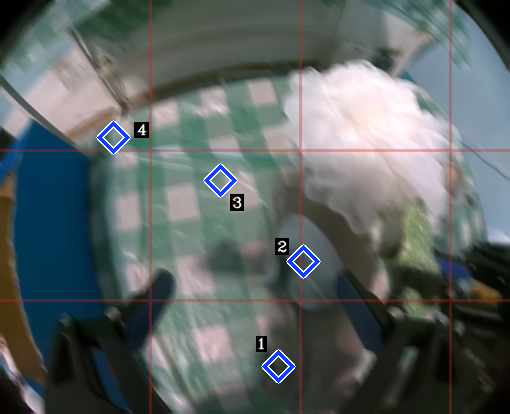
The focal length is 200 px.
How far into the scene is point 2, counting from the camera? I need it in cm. 11.6
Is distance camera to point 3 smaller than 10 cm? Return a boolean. false
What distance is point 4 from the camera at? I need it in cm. 17.8
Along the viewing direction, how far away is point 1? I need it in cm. 14.7
